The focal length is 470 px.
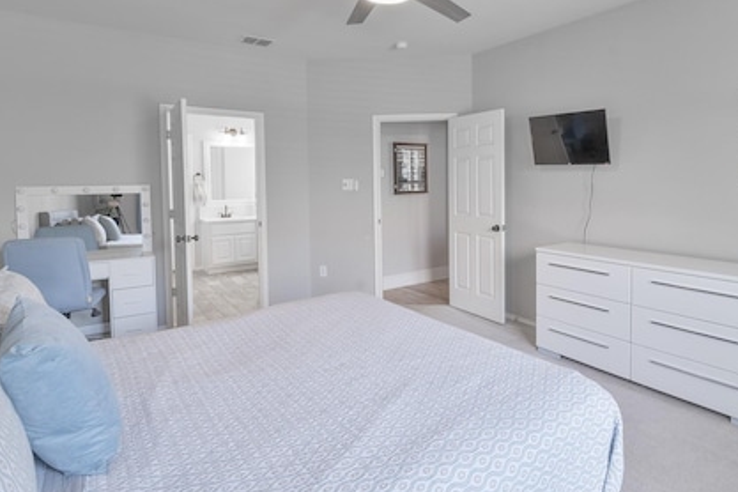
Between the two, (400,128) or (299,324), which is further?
(400,128)

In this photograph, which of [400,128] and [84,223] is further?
[400,128]

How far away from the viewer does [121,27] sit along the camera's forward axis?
3938 mm

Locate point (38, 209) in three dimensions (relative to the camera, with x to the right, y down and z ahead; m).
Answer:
(-2.47, -0.31, 3.99)

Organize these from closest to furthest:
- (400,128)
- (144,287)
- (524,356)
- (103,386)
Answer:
1. (103,386)
2. (524,356)
3. (144,287)
4. (400,128)

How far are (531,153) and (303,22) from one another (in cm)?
217

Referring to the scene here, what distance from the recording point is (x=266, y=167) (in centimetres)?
471

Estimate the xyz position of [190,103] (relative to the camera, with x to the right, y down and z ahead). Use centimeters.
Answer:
(-154, -128, 431)

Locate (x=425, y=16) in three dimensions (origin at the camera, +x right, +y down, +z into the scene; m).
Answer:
(0.44, -1.74, 3.35)

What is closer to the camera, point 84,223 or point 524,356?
point 524,356

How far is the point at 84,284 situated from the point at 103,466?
2.40m

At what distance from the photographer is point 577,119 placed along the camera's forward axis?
10.8 ft

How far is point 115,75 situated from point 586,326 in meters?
4.16

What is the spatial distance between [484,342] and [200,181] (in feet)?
18.9

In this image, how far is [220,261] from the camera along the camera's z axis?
7001 mm

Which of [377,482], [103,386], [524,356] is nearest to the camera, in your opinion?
[377,482]

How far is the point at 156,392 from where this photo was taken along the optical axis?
1775 millimetres

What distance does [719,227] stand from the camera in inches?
104

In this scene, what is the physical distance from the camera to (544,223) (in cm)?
386

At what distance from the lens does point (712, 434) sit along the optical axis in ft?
7.47

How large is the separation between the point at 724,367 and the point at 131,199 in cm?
445

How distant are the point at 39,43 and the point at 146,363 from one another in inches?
122

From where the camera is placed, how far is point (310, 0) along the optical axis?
3.11 metres
